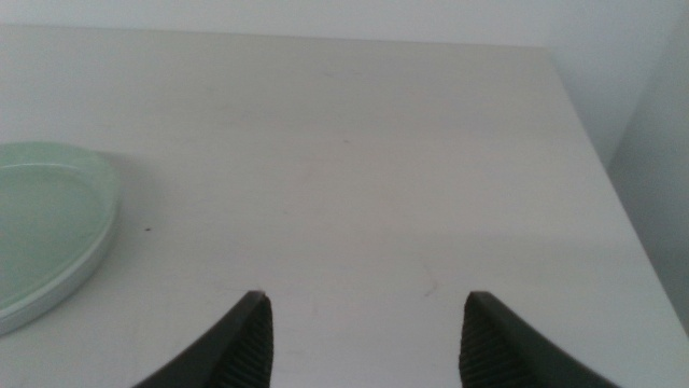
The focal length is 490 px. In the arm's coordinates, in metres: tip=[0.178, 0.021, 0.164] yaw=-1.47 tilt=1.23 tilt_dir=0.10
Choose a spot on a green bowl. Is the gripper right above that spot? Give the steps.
Green bowl: at (46, 225)
Going straight down, the gripper lands: below the image
Offset right in the image ≈ -0.219 m
Offset up in the image ≈ 0.182 m
Image right, in the arm's axes = (cos(yaw), sin(yaw)) = (cos(-1.47), sin(-1.47)) = (0.101, -0.995)
Image up, in the arm's axes = (-sin(yaw), cos(yaw)) = (0.995, 0.101)
Move = offset right · image right + offset up · image up = -0.219 · (0.101, -0.995) + 0.182 · (0.995, 0.101) = (0.159, 0.236) m
New position = tip + move = (0.178, 0.021) + (0.159, 0.236) = (0.337, 0.257) m
Length of the move = √(0.159² + 0.236²) = 0.285 m
Lined up (within 0.02 m)? 0.285 ≥ 0.02, so no
